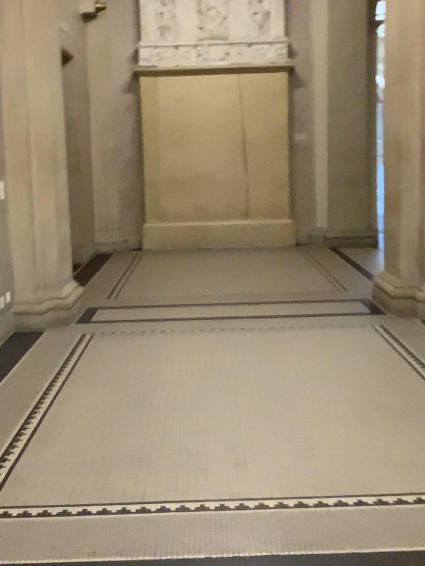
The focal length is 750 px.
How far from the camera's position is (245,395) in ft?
14.4

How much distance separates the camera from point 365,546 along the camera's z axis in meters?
2.77

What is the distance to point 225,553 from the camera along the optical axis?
274 centimetres

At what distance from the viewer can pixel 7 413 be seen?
4.21 meters

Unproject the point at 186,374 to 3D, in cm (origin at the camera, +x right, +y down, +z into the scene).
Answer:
(-17, 58, 482)

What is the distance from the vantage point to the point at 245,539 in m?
2.84

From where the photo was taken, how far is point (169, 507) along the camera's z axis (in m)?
3.09

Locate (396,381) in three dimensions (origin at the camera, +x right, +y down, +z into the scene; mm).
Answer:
(1096, 585, 4541)

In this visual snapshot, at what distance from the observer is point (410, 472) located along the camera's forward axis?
3.32 metres

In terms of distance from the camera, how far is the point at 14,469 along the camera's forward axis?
137 inches

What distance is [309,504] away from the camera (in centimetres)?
307
